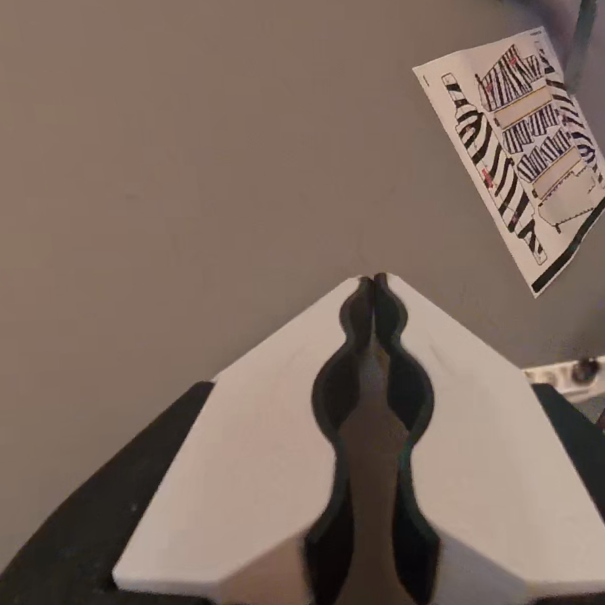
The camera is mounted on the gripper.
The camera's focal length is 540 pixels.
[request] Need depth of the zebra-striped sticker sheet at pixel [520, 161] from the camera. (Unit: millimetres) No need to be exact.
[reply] 239 mm
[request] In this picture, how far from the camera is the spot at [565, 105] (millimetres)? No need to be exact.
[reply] 292 mm
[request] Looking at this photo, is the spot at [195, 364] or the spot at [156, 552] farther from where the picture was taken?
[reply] the spot at [195, 364]
